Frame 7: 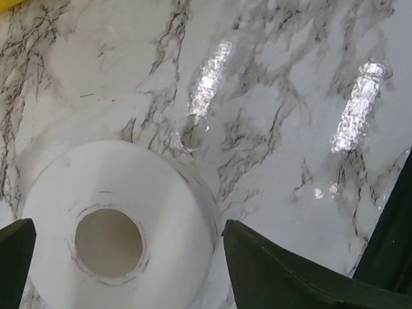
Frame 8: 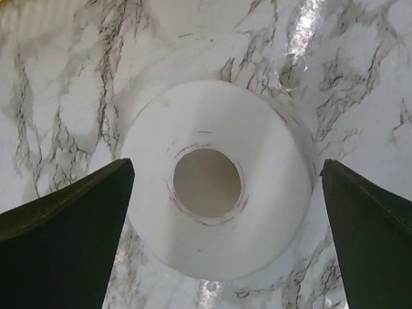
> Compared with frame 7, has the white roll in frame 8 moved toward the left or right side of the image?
Right
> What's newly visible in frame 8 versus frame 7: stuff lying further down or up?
Down
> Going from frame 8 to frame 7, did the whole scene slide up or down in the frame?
Down
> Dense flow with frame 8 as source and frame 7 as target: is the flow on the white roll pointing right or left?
Left
